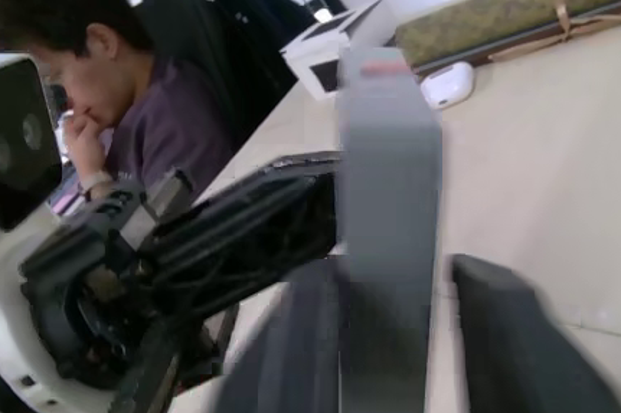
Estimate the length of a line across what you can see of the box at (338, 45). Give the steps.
Real size ≈ 14.1 cm
Edges: (298, 80), (385, 4)
Size in the image = √((385 - 298)² + (80 - 4)²) = 116 px
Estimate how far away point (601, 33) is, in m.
0.46
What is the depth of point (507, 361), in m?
0.07
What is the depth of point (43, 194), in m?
0.15
